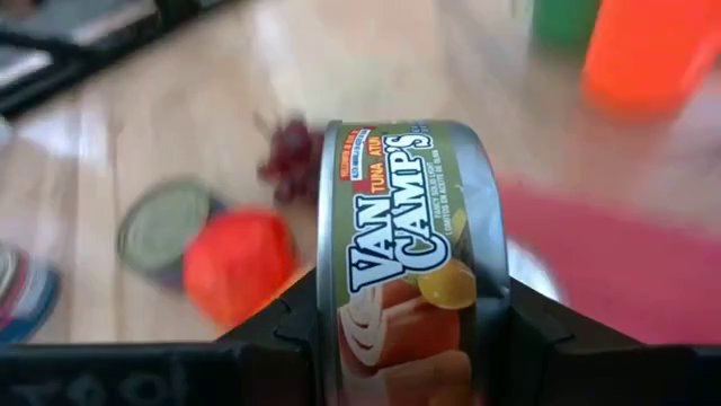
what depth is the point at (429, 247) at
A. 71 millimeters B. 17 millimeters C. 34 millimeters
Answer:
A
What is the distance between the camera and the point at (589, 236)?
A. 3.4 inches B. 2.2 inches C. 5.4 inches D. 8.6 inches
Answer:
D
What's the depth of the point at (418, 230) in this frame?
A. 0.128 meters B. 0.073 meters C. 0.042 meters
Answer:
B
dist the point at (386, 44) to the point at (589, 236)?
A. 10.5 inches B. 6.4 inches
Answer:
A
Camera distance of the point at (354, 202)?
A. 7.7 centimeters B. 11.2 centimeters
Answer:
A
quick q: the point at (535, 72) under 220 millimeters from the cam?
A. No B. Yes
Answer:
A
